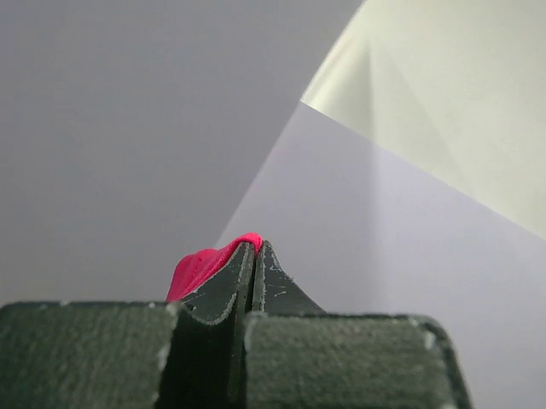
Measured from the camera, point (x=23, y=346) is 3.2 cm away.
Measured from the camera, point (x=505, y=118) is 78.3 cm away.
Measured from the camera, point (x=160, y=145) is 74.5 cm away.
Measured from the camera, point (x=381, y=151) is 89.8 cm away.
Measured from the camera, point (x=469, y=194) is 80.7 cm away.
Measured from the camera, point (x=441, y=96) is 83.3 cm away.
